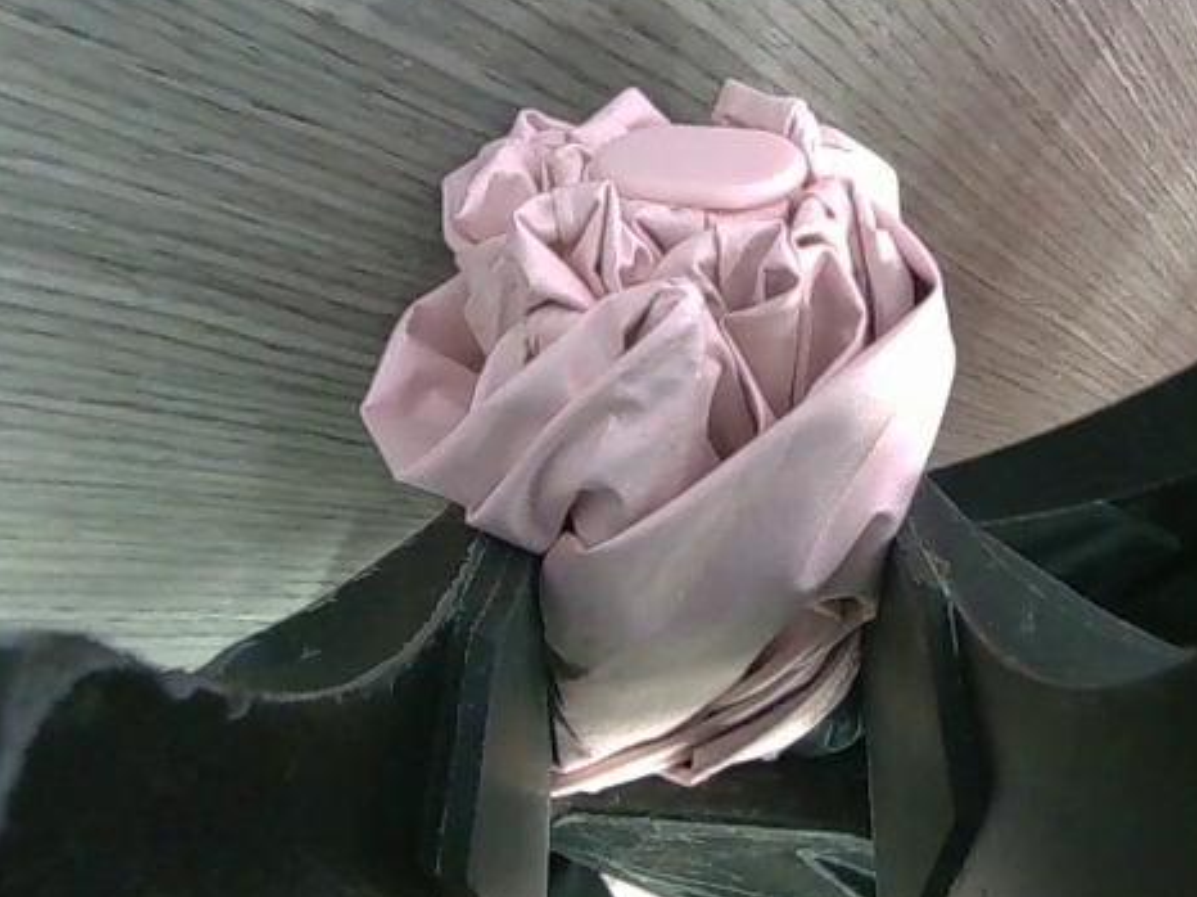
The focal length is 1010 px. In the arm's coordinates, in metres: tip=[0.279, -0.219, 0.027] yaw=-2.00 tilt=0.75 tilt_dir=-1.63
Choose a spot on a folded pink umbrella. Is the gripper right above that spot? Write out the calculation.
Folded pink umbrella: at (684, 361)
Going straight down, the gripper lands at: (625, 393)
Error right in the picture ≈ -0.023 m, ignoring height (the point only appears right of the landing spot because of the viewpoint)
Error up in the picture ≈ 0.043 m
Picture right, in the arm's axes = (cos(yaw), sin(yaw)) = (cos(-2.00), sin(-2.00)) = (-0.416, -0.909)
Picture up, in the arm's axes = (-sin(yaw), cos(yaw)) = (0.909, -0.416)
Move = error right × picture right + error up × picture up = -0.023 × (-0.416, -0.909) + 0.043 × (0.909, -0.416) = (0.049, 0.003) m
Goal = tip + move = (0.279, -0.219) + (0.049, 0.003) = (0.328, -0.216) m
Distance to move = √(0.049² + 0.003²) = 0.049 m
Lined up (within 0.02 m)? 0.049 ≥ 0.02, so no
